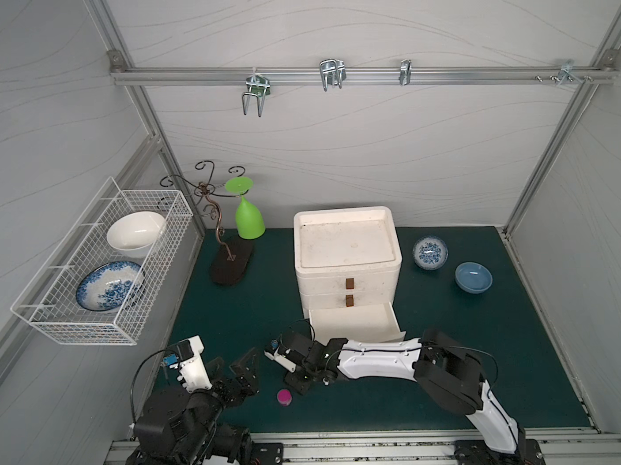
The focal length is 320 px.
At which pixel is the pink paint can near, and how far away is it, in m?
(284, 396), 0.819 m
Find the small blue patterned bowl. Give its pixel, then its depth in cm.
(430, 253), 114.0 cm
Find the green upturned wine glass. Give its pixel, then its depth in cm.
(249, 224), 94.5 cm
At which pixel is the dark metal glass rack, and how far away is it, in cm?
(226, 268), 110.1 cm
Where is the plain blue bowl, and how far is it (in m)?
(475, 277), 1.076 m
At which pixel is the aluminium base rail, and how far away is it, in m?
(379, 456), 0.763 m
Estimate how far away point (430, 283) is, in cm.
109.6
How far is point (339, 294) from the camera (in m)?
0.878
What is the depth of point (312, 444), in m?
0.777
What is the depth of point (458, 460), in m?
0.741
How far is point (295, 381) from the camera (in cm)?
77.6
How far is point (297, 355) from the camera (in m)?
0.687
